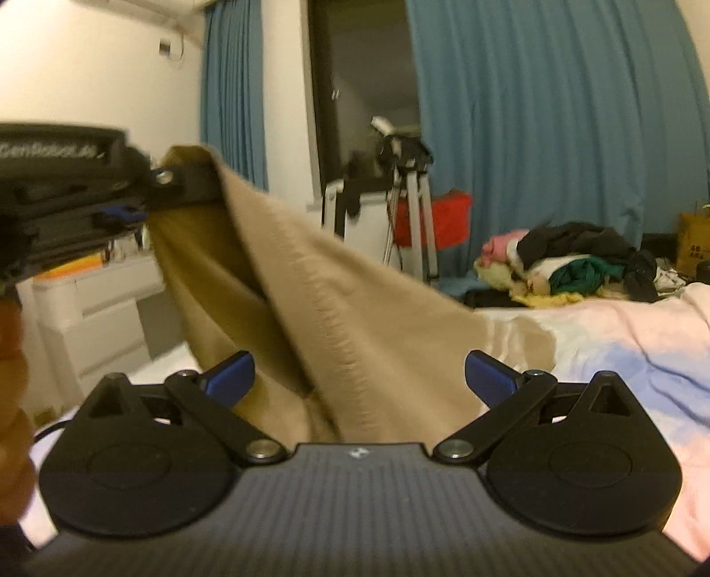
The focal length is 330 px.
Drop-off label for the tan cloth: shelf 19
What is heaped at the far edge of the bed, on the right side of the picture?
It is a pile of clothes in mixed colours.
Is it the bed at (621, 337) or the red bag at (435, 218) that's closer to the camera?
The bed.
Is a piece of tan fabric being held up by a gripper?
Yes, a gripper on the left is holding up a piece of tan fabric.
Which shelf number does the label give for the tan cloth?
The label gives shelf 19 for the tan cloth.
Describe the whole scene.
A dark gripper in a bedroom holds up a tan piece of cloth over a bed with pastel bedding. Behind it are a messy heap of garments, a red bag, a tripod-like stand and long blue curtains. A white set of drawers stands on the left.
